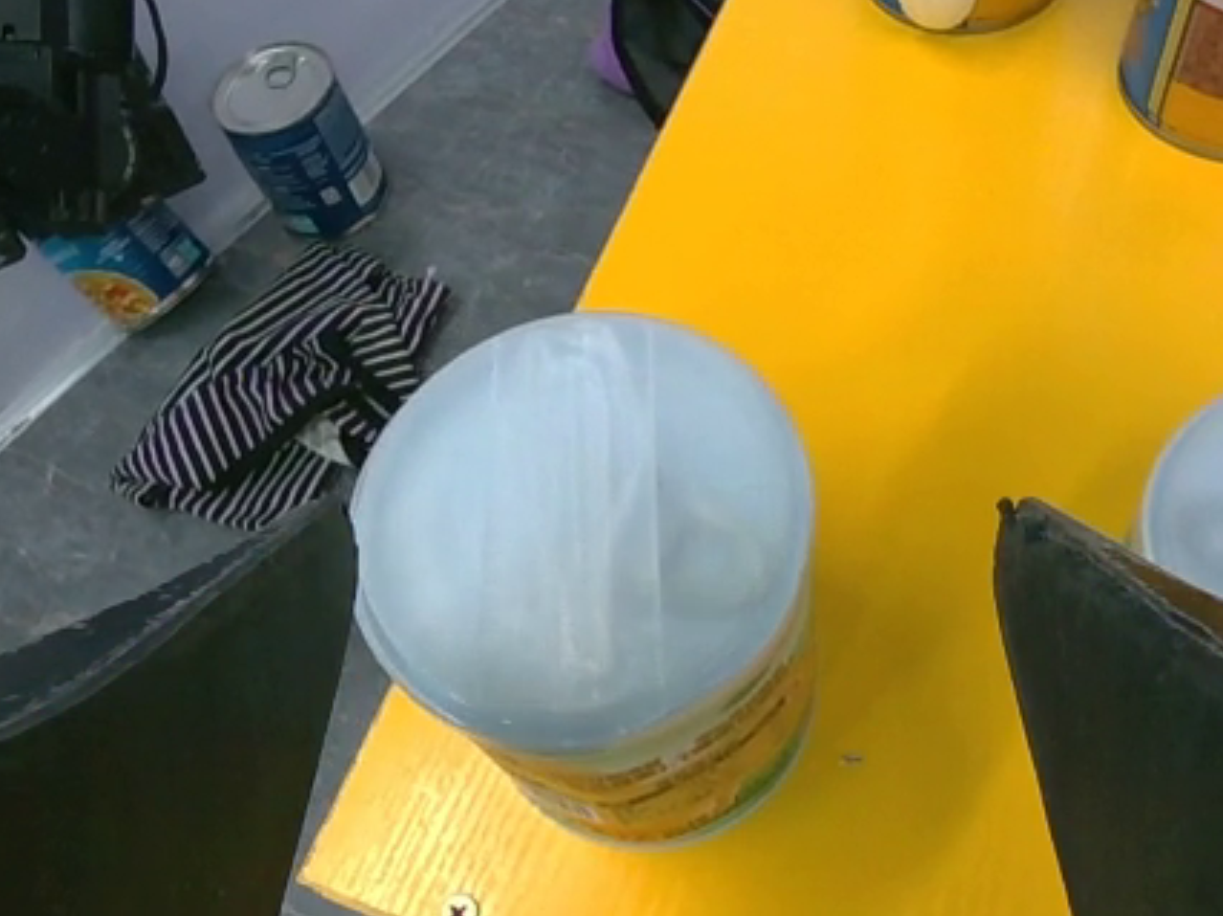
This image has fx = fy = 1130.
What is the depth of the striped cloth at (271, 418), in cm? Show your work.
Real size ≈ 19.8 cm
Opposite edges: (201, 516), (382, 265)
Size in pixels = √((382 − 201)² + (516 − 265)²) = 309 px
Distance = focal length × real size ÷ size in pixels = 1130 × 19.8 ÷ 309 = 72.4 cm
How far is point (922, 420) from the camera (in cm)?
27.4
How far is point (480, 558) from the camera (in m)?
0.171
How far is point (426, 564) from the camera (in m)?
0.172
